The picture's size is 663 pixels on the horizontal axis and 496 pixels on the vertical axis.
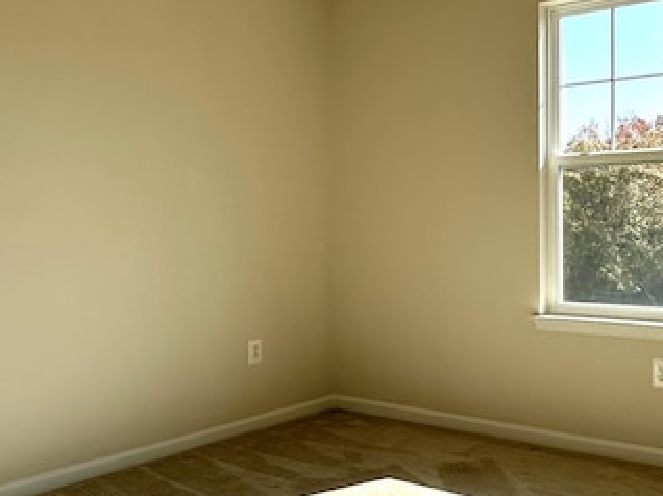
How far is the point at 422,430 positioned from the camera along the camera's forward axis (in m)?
3.99

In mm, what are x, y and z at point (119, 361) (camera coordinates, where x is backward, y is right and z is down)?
(-3621, -947, 523)

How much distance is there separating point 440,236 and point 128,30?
183 centimetres

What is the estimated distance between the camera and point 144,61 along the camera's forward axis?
12.0 ft

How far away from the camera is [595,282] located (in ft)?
11.3

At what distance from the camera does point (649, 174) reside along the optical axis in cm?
324

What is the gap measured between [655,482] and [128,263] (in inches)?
101

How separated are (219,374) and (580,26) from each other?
8.44 ft

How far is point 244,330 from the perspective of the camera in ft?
13.6

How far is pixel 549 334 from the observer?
11.6 feet

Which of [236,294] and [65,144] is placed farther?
[236,294]

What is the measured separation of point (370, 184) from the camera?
435 cm

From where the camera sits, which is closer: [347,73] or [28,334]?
[28,334]

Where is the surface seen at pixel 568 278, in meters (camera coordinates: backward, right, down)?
(-3.55, 1.19, 0.15)

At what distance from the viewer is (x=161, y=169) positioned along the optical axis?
12.3 feet

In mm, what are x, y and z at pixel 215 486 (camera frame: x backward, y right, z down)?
(-3305, -476, 1026)

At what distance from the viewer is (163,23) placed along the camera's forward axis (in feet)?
12.2

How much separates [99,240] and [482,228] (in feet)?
6.03

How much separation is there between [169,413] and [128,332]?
0.48 meters

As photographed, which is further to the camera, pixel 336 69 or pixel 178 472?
pixel 336 69

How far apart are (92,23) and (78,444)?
1.86 meters
